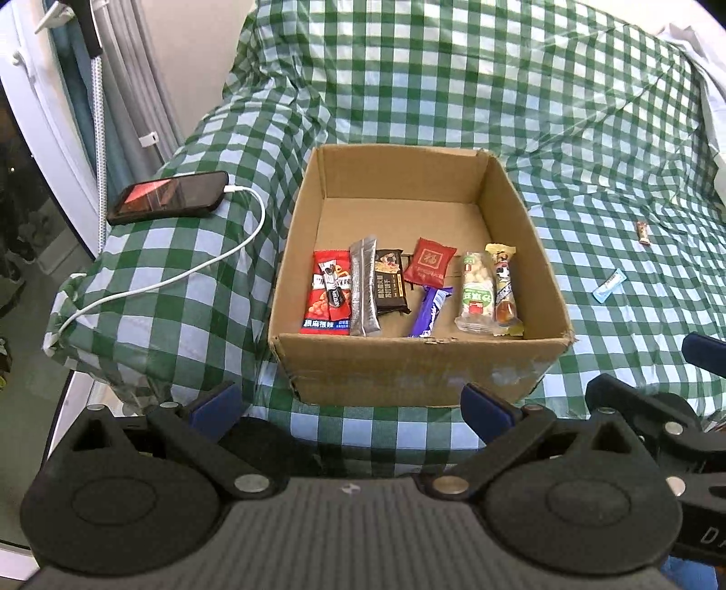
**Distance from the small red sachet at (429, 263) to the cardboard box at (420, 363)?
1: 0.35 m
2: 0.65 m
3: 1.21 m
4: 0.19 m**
4

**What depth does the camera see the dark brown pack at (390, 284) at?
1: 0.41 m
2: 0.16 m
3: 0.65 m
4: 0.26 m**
1

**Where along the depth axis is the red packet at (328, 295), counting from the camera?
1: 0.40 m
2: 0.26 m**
1

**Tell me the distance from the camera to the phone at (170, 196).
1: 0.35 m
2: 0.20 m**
1

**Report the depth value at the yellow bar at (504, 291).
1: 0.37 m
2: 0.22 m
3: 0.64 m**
1

